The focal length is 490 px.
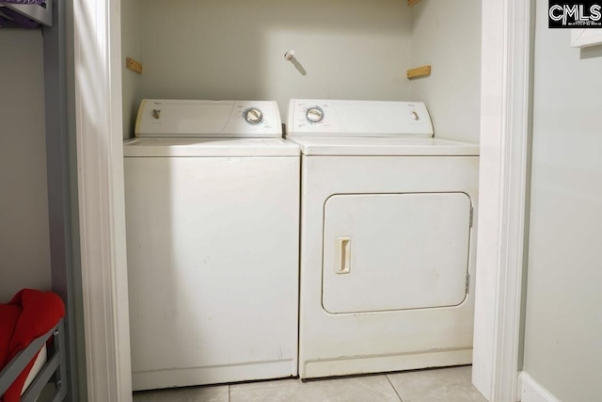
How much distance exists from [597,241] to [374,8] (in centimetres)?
161

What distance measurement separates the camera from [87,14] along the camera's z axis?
128 centimetres

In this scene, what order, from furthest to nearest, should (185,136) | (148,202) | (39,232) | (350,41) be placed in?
(350,41) → (185,136) → (148,202) → (39,232)

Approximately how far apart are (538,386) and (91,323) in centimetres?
136

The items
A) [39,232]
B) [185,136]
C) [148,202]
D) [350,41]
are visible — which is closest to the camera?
[39,232]

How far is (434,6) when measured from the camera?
2195 millimetres

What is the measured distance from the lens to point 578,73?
4.28 feet

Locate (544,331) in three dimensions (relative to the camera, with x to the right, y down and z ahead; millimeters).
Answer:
(749, 403, 1506)

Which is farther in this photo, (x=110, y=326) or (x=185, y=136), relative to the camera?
(x=185, y=136)

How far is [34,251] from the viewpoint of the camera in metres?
1.33

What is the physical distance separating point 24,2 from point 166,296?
0.97 m

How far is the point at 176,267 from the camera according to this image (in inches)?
64.5

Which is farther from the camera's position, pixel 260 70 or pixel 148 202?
pixel 260 70

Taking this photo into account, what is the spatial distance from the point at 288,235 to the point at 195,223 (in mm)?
318

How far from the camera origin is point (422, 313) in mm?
1794

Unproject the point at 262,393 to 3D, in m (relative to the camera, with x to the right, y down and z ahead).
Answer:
(-0.13, 0.67, 1.70)

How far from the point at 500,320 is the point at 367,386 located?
52 cm

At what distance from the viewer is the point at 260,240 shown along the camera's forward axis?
1.67 metres

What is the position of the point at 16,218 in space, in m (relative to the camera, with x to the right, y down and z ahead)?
(-0.77, 0.05, 1.32)

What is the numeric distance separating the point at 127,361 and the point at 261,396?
1.55ft

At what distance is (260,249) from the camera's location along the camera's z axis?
66.1 inches

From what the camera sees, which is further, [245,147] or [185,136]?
[185,136]

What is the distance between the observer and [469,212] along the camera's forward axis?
70.1 inches
